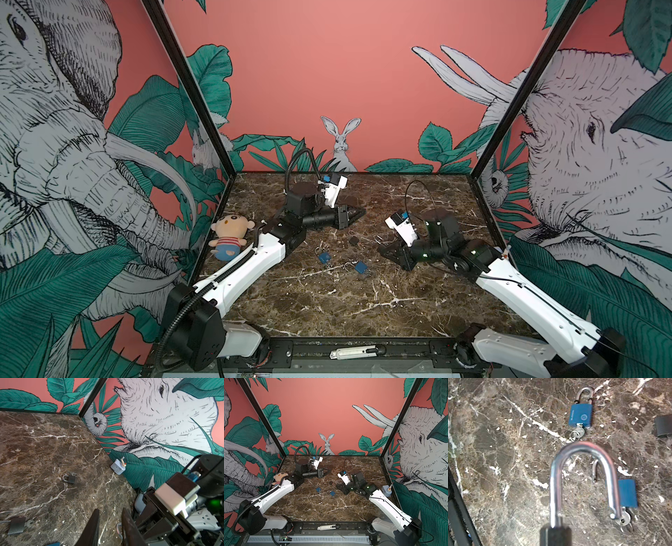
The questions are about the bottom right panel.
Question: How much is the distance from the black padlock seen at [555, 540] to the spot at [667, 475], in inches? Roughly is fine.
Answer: About 10 in

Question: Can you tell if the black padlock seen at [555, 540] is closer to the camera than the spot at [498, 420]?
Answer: Yep

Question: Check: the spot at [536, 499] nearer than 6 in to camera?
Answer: Nope

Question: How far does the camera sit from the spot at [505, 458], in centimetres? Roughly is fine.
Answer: About 41 cm

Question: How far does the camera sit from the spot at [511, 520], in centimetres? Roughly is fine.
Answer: About 37 cm

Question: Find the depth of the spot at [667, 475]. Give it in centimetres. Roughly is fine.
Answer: About 30 cm

